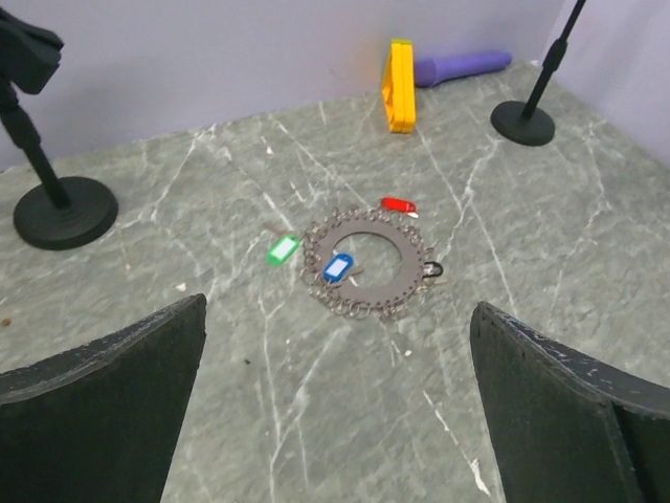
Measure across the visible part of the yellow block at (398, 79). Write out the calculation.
Real span ≈ 14.6 cm
Edge pixels: (398, 39), (398, 132)
Span in the image = 132 - 39 = 93 px
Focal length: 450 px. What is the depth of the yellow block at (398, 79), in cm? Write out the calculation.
Depth = focal length · real span / span in the image = 450 · 14.6 / 93 = 70.6 cm
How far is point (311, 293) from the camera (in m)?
0.517
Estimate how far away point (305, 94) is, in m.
0.733
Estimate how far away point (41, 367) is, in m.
0.087
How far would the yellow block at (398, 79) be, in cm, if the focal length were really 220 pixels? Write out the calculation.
Depth = focal length · real span / span in the image = 220 · 14.6 / 93 = 34.5 cm
